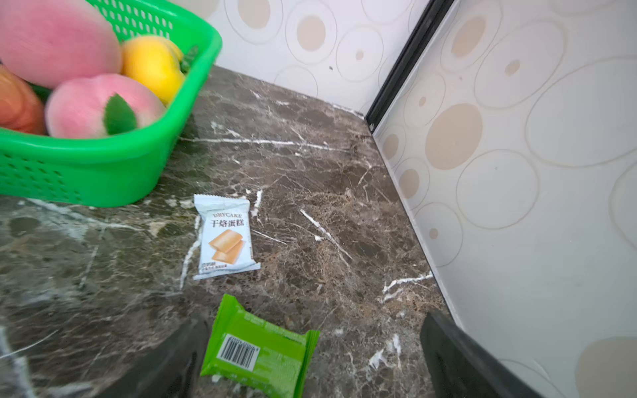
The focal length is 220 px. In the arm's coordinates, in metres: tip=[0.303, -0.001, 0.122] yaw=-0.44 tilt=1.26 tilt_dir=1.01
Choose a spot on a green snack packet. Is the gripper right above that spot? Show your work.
Green snack packet: at (258, 355)
Where the gripper would land: (270, 366)
Error right in the image ≈ -0.010 m
Error up in the image ≈ 0.005 m
Image right, in the arm's axes = (cos(yaw), sin(yaw)) = (cos(-0.44), sin(-0.44)) = (0.905, -0.426)
Image up, in the arm's axes = (-sin(yaw), cos(yaw)) = (0.426, 0.905)
Move = error right × image right + error up × image up = -0.010 × (0.905, -0.426) + 0.005 × (0.426, 0.905) = (-0.007, 0.009) m
New position = tip + move = (0.303, -0.001) + (-0.007, 0.009) = (0.296, 0.008) m
Distance to move = √((-0.007)² + 0.009²) = 0.011 m
Lined up (within 0.02 m)? 0.011 < 0.02, so yes
